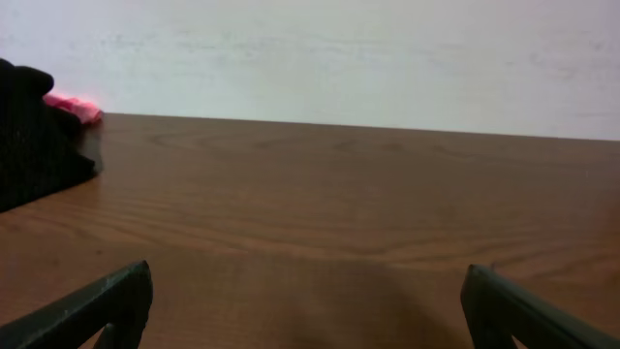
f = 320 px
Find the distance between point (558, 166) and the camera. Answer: 492 millimetres.
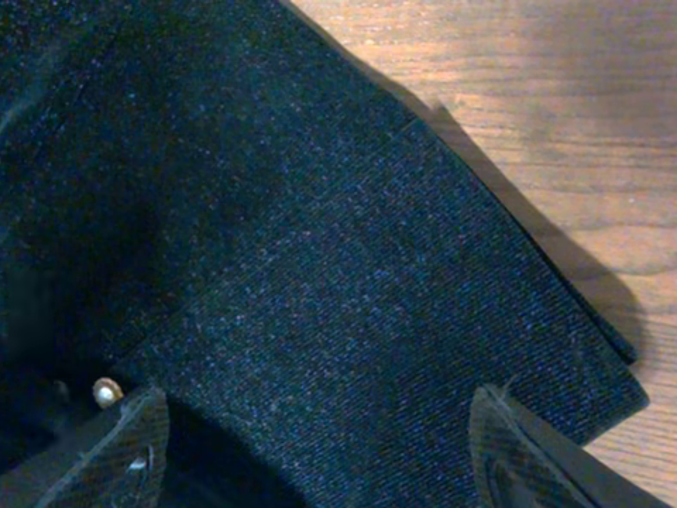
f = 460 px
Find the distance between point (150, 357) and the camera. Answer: 294 millimetres.
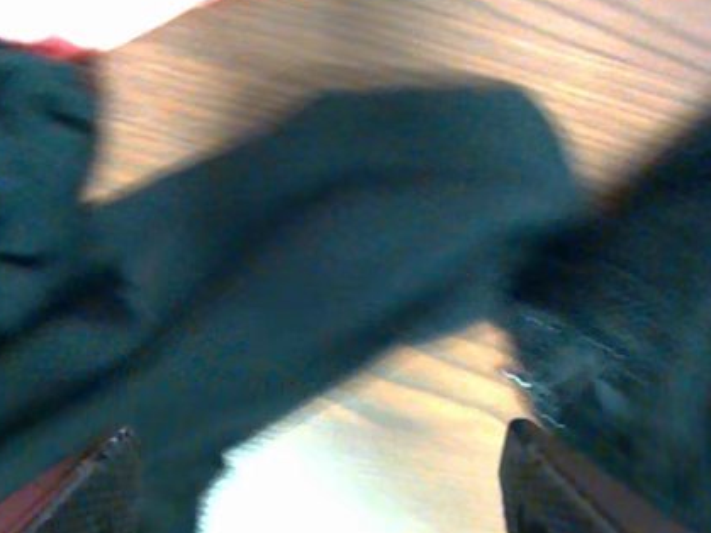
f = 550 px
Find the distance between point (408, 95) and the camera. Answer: 253 millimetres.
